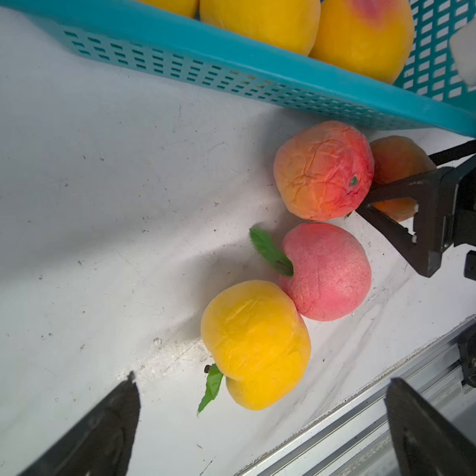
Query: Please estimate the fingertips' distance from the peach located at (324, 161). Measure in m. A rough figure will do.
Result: Something like 0.13 m.
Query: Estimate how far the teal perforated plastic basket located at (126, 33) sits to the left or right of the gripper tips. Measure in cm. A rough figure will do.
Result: Roughly 5 cm to the left.
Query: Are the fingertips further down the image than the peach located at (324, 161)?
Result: Yes.
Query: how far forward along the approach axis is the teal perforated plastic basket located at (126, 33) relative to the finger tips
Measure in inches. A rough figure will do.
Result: Estimated 3 in.
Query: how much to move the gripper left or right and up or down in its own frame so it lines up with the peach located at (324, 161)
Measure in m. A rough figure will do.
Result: It's 0.05 m to the right and 0.05 m up in the gripper's frame.
